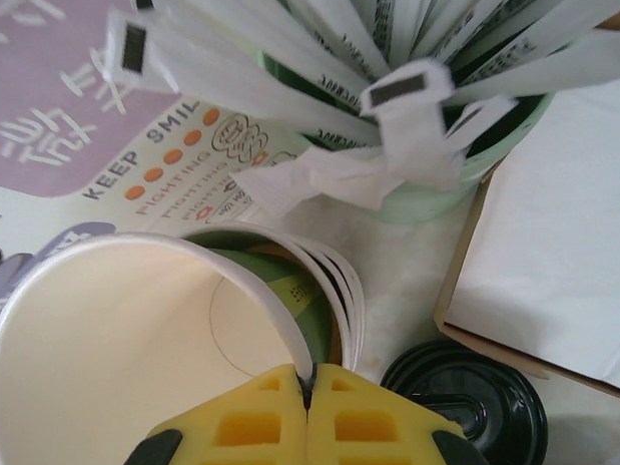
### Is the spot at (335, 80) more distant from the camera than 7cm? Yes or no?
Yes

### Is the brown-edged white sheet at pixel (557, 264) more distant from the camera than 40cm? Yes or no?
No

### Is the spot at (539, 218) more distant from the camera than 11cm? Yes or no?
Yes

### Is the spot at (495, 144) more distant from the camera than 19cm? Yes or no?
No

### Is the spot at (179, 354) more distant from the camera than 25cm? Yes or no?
No

